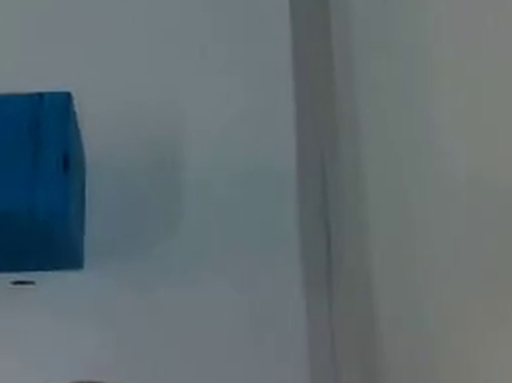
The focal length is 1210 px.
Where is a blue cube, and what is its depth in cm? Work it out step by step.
Location: (8, 162)
Opposite edges: (5, 94), (5, 272)
Size in pixels = 272 - 94 = 178 px
Actual size ≈ 6.6 cm
Distance from the camera = focal length × actual size / size in pixels = 1210 × 6.6 / 178 = 44.9 cm
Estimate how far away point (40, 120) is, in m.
0.417
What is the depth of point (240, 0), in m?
0.501
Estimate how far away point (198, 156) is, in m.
0.466
